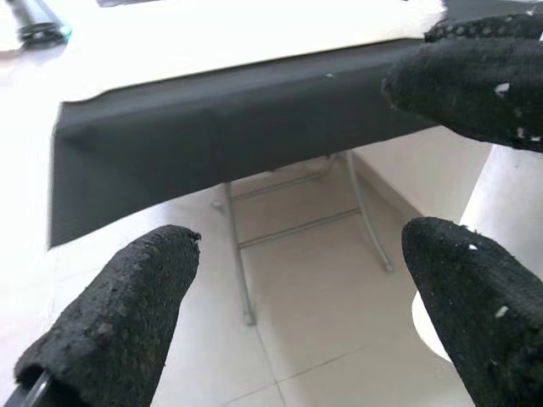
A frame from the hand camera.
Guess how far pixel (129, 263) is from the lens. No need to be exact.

0.07 m.

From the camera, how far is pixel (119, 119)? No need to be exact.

0.35 m.

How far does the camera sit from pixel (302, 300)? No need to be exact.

0.85 m.

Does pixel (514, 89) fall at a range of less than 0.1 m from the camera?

Yes.

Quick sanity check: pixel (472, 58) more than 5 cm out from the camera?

Yes.

